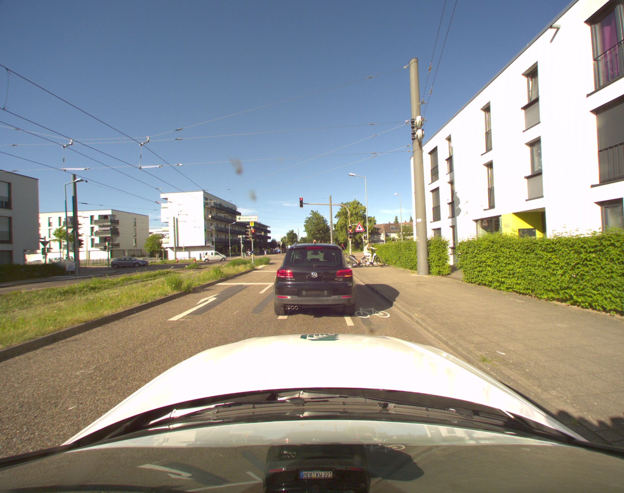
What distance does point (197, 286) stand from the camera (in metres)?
8.93

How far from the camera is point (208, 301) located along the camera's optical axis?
6880mm

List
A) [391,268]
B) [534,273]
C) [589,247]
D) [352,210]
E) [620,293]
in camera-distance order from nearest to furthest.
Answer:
[620,293]
[589,247]
[534,273]
[391,268]
[352,210]

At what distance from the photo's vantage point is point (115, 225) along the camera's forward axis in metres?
60.2

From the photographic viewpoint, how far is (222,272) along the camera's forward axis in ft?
39.3

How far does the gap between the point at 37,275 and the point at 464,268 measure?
29.7m

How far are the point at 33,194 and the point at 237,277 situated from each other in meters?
24.9

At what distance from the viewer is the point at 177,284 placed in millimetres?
8033

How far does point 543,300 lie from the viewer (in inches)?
211

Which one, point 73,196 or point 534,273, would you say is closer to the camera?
point 534,273

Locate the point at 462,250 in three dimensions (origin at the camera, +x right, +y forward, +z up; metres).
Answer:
(5.14, 8.23, -0.18)

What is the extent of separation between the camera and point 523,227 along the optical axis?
407 inches

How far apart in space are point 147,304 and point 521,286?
990 centimetres

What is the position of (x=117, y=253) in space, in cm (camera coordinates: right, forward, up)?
(-5171, 6076, -209)

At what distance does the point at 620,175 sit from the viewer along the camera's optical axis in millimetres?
6748

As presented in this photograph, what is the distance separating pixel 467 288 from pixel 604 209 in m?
5.01

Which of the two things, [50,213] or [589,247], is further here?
[50,213]

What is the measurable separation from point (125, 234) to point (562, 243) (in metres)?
81.2

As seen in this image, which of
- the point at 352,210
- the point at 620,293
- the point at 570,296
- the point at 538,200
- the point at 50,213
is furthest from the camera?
the point at 50,213

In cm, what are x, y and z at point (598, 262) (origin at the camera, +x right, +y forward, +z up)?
(523, 433, -32)

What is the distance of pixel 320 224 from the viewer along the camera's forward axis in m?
67.0

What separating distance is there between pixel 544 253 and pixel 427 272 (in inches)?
210

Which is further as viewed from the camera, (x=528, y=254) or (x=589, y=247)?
(x=528, y=254)
